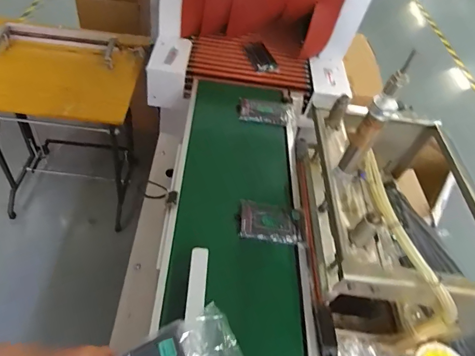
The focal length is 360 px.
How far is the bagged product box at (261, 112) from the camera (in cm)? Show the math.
Edge pixels: (236, 108), (292, 115)
True size ≈ 16.6 cm
Apparent size = √((292 - 236)² + (115 - 108)²) = 56 px
Depth = focal length × true size / apparent size = 360 × 16.6 / 56 = 106.7 cm
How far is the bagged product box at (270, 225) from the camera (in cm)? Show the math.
Edge pixels: (237, 217), (301, 227)
True size ≈ 14.3 cm
Apparent size = √((301 - 237)² + (227 - 217)²) = 65 px
Depth = focal length × true size / apparent size = 360 × 14.3 / 65 = 79.2 cm
